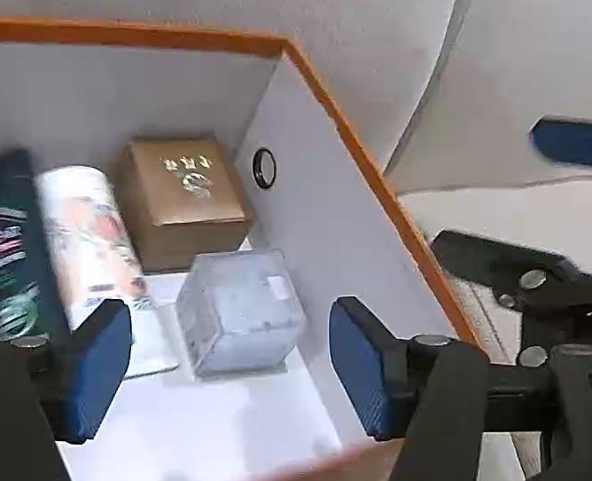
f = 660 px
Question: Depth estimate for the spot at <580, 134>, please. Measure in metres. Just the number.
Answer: 0.210

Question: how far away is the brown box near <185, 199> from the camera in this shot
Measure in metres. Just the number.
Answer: 0.335

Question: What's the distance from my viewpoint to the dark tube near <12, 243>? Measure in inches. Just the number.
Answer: 11.4

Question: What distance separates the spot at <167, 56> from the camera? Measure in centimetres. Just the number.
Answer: 31.3

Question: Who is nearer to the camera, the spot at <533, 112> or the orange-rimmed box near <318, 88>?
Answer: orange-rimmed box near <318, 88>

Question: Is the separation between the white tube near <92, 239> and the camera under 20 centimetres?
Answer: nope

